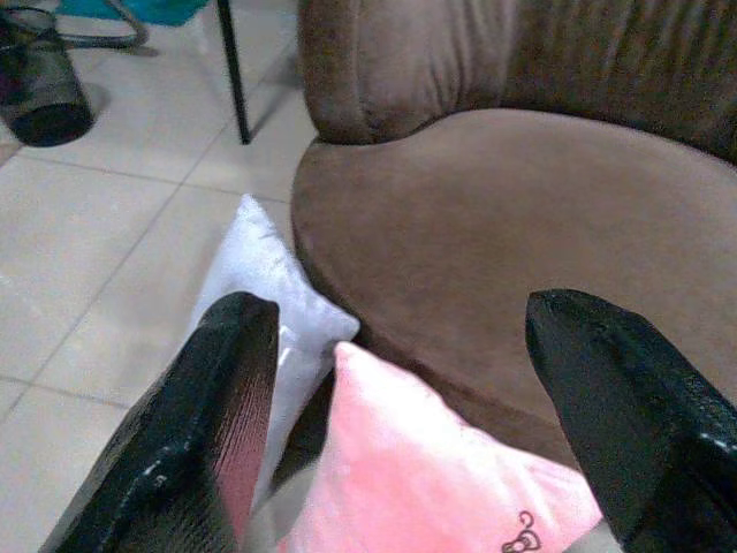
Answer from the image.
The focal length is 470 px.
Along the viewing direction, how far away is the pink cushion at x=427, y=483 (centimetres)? 40.4
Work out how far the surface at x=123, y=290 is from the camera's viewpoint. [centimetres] 91.3
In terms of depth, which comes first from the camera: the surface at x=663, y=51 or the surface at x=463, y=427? surface at x=463, y=427
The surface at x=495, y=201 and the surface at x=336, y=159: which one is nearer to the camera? surface at x=495, y=201
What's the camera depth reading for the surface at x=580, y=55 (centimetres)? 67.2
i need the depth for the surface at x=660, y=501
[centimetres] 6.4
